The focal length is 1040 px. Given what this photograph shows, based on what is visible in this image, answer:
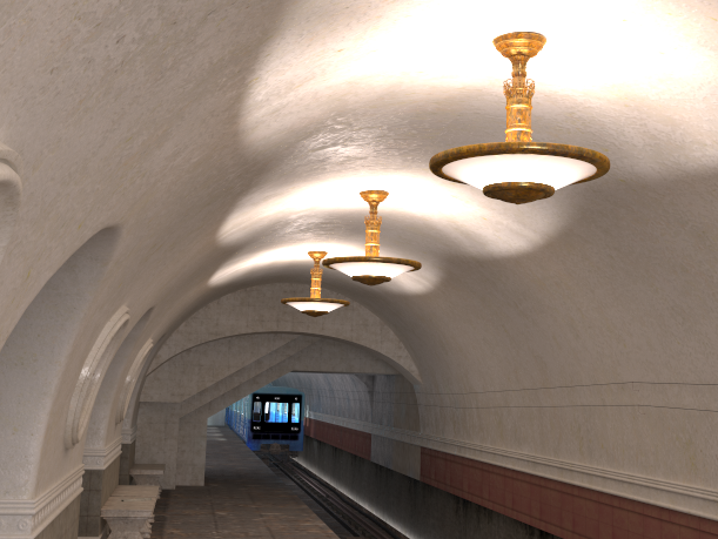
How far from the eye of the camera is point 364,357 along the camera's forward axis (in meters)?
22.6

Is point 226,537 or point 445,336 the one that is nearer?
point 226,537

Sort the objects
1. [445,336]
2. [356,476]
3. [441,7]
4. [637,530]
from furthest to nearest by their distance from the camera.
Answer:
1. [356,476]
2. [445,336]
3. [637,530]
4. [441,7]

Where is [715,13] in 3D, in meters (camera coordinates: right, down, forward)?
(1.80, -1.29, 5.17)

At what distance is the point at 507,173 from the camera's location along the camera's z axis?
5.56 meters

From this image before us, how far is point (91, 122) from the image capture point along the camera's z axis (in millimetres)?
3690

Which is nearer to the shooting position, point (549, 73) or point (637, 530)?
point (549, 73)

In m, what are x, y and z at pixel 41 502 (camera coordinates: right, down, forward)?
(-2.17, 1.59, 7.28)

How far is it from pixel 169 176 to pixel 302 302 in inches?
357

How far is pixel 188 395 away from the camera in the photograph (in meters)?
20.4

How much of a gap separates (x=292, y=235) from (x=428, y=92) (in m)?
6.57

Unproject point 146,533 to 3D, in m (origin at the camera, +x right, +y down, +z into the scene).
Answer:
(-2.81, 3.49, 14.06)

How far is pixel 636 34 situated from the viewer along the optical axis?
18.5 ft

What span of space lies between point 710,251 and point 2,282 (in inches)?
222

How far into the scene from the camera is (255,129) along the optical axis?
6407 millimetres

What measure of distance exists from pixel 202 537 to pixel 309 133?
8.49 meters

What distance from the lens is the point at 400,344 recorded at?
796 inches

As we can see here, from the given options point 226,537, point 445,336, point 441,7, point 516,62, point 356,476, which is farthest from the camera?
point 356,476

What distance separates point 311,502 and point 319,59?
85.3 feet

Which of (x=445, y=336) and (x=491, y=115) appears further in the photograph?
(x=445, y=336)

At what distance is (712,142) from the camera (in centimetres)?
662

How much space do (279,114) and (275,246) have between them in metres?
7.78

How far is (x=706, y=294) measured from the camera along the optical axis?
27.6 ft
